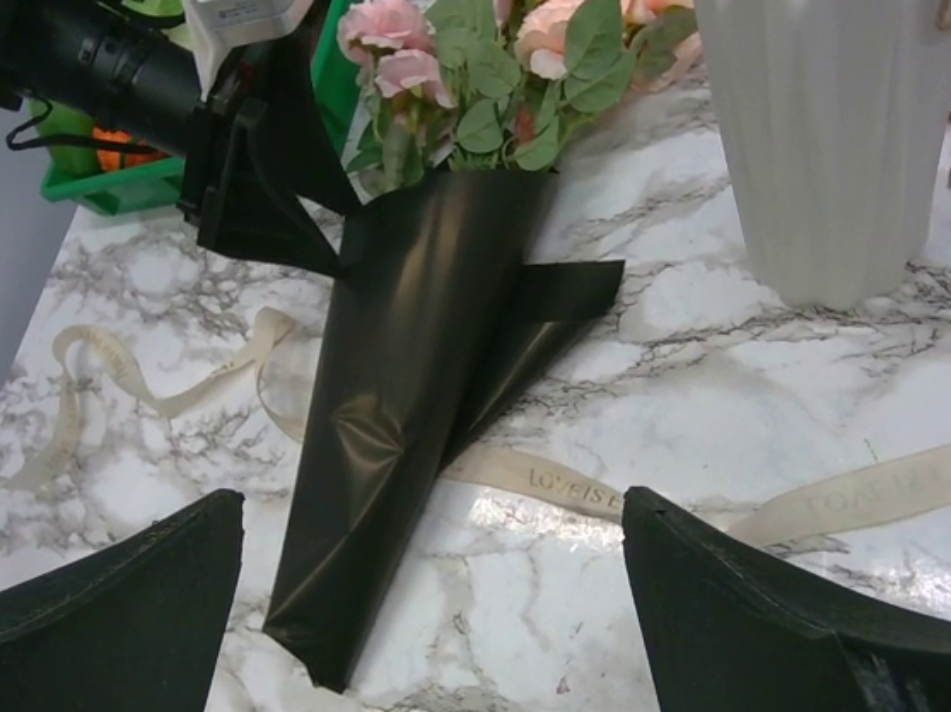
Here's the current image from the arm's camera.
- If a level laser beam moves upward across the image from its bottom, which of the vase seen at (830, 89) or the cream ribbon seen at (933, 478) does it cross first?
- the cream ribbon
- Left or right: which direction should I push the vase seen at (830, 89) to close its gap with the photo's centre line?
- left
- If the robot grabbed at the view's centre and missed the cream ribbon seen at (933, 478), on which side of the cream ribbon seen at (933, 478) did that attempt land, left or right?
- left
- Would a leftward sideways sweep of the gripper, in the camera's view, be the direction that could clip the vase seen at (830, 89)?
- no
